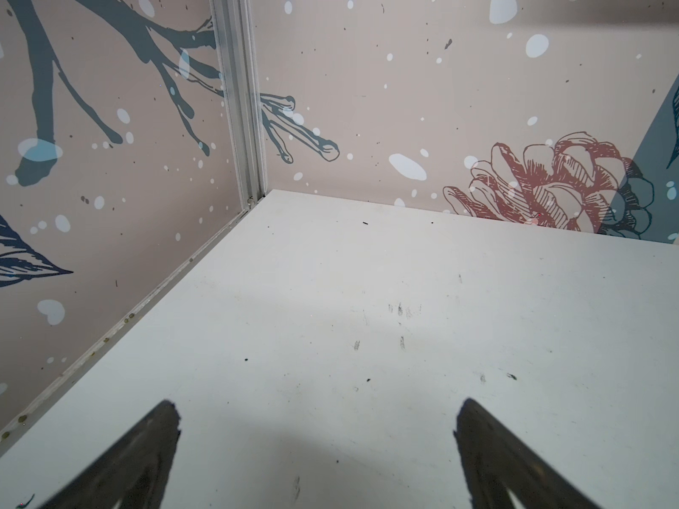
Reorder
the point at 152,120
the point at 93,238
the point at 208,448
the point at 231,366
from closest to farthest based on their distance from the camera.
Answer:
the point at 208,448 → the point at 231,366 → the point at 93,238 → the point at 152,120

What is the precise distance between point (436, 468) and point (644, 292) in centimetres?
30.7

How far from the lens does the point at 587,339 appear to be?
274 mm

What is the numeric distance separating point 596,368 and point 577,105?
314 mm

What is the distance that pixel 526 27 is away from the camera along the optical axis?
0.361m

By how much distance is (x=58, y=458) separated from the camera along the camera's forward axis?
6.64 inches

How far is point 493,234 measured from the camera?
16.02 inches

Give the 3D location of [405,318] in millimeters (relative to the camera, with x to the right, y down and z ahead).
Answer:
(61, 57, 280)

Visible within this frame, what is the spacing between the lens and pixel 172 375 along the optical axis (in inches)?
8.56

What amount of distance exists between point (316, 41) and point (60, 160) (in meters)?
0.347

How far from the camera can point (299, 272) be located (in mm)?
324

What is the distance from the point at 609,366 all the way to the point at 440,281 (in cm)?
14.1

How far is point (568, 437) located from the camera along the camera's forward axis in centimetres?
20.6

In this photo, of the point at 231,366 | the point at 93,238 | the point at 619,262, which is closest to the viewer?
the point at 231,366

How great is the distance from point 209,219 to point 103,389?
0.282 metres

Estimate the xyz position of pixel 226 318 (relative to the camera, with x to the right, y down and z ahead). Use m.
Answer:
(-0.109, 0.057, 0.266)

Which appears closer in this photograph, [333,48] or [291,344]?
[291,344]

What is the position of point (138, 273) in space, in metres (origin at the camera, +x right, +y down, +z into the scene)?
(-0.246, 0.022, 0.328)

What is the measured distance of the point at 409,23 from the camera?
0.377 m

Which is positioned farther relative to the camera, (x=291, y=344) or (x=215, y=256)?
(x=215, y=256)

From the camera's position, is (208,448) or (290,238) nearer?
(208,448)

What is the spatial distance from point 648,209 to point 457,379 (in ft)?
1.349

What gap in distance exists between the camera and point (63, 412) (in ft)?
0.622
